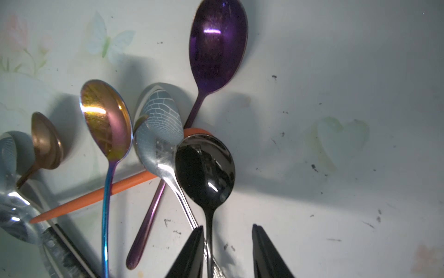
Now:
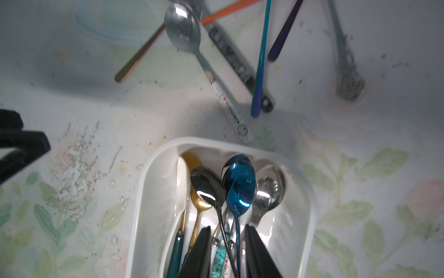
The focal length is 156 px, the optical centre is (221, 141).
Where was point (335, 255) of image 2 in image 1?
out of view
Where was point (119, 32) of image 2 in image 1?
out of view
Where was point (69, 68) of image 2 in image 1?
out of view
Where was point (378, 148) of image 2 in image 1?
out of view
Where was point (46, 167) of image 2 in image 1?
out of view
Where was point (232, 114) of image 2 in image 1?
out of view
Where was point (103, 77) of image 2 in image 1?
out of view
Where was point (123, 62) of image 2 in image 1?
out of view
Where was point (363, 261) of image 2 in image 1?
out of view
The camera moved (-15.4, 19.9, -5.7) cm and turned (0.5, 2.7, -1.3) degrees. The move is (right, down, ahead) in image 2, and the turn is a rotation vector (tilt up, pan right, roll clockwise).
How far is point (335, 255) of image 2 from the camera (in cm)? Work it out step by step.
In image 1: out of view, so can't triangulate
Estimated depth ~ 19.9 cm
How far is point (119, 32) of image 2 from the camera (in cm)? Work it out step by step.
In image 1: out of view, so can't triangulate
Estimated depth ~ 21.4 cm
